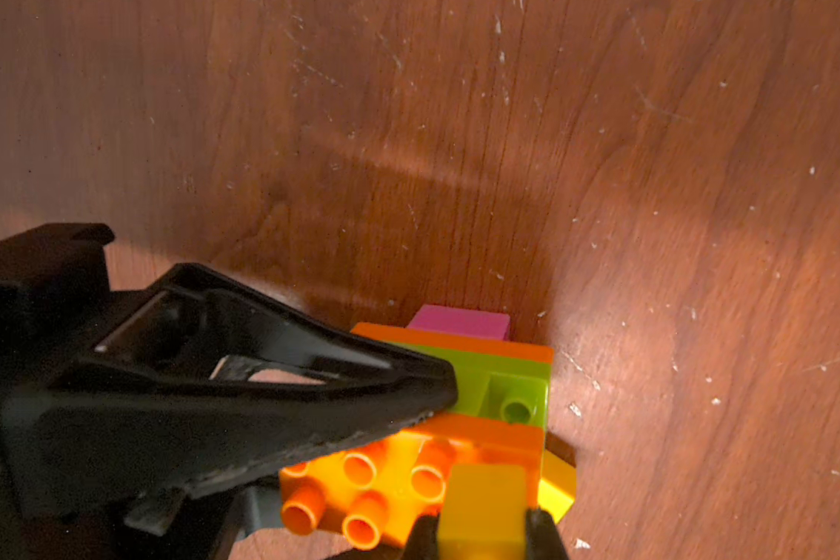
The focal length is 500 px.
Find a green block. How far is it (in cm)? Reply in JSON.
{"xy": [505, 384], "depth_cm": 13.3}
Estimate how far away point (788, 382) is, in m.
0.159
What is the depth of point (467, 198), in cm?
16.2
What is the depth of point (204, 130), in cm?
17.3
